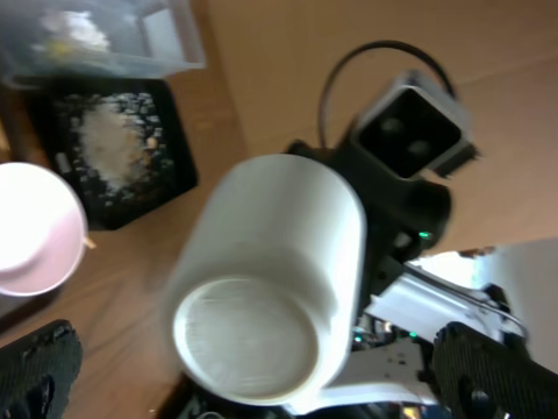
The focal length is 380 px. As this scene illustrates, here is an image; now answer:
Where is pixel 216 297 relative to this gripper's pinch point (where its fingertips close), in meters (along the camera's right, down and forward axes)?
(-0.012, -0.006, 0.022)

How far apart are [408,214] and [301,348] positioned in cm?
13.1

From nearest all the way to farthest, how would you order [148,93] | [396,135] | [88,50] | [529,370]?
[529,370] → [396,135] → [88,50] → [148,93]

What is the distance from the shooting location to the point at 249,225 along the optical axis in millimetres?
130

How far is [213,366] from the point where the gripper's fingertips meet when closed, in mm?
38

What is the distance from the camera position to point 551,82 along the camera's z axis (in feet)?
2.706

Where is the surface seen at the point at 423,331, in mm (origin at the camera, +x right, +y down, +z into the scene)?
(129, 109, 348)

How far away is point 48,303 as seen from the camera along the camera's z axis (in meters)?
0.379

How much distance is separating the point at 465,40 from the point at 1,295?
37.48 inches

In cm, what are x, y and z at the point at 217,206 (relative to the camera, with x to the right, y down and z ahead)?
(-2.4, -0.1, 14.9)

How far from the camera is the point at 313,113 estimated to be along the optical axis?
3.195ft

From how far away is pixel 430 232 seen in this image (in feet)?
0.764

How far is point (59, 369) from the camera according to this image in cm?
8.4

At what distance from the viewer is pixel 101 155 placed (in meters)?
0.495

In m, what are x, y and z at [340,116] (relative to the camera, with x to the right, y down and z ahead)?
(0.149, -0.230, 0.952)

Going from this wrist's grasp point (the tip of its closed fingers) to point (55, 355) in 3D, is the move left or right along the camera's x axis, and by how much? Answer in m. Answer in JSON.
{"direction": "left", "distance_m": 0.043}

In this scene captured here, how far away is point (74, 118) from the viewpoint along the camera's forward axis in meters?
0.462

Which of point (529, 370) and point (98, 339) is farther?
point (98, 339)

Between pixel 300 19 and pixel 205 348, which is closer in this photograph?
pixel 205 348

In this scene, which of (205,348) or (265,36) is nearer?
(205,348)

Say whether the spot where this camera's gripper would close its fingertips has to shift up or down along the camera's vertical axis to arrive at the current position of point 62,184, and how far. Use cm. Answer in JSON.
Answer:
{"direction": "up", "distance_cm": 5.9}

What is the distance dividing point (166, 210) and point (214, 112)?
0.343 m

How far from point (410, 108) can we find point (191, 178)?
1.723 feet

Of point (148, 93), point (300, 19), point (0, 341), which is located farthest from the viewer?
point (300, 19)

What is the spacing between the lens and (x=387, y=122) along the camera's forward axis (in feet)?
0.639

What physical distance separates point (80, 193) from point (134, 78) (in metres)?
0.241

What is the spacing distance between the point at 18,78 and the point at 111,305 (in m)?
0.285
